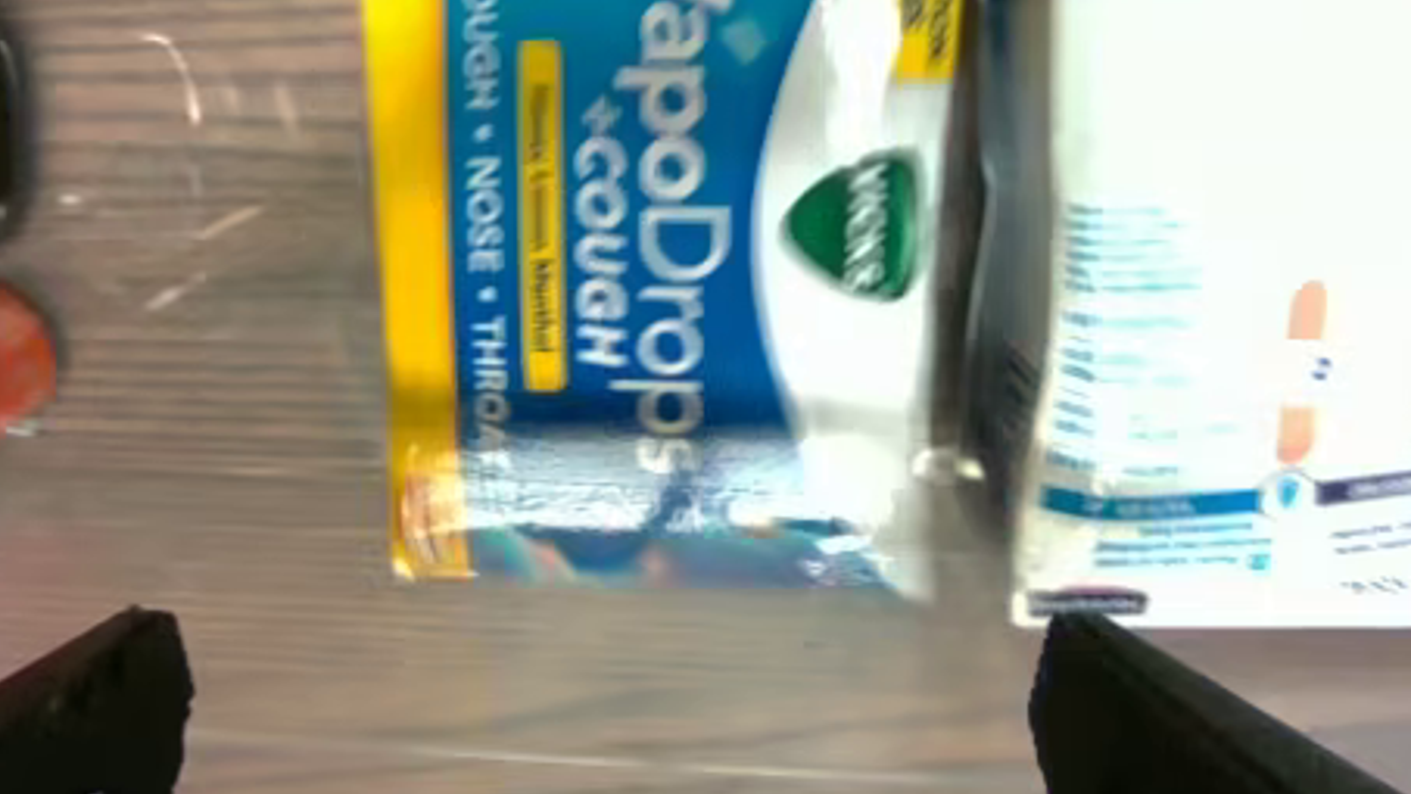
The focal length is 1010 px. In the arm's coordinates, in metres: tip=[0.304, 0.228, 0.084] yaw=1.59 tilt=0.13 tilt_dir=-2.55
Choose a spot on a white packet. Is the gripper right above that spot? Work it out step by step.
White packet: pixel (1306, 179)
Spot straight below the gripper: (622, 430)
Offset right in the image ≈ 0.078 m
Offset up in the image ≈ 0.041 m
Image right, in the arm's axes = (cos(yaw), sin(yaw)) = (cos(1.59), sin(1.59)) = (-0.019, 1.000)
Image up, in the arm's axes = (-sin(yaw), cos(yaw)) = (-1.000, -0.019)
Move = offset right × image right + offset up × image up = 0.078 × (-0.019, 1.000) + 0.041 × (-1.000, -0.019) = (-0.042, 0.077) m
New position = tip + move = (0.304, 0.228) + (-0.042, 0.077) = (0.262, 0.305) m
Length of the move = √((-0.042)² + 0.077²) = 0.088 m
Lined up (within 0.02 m)? 0.088 ≥ 0.02, so no
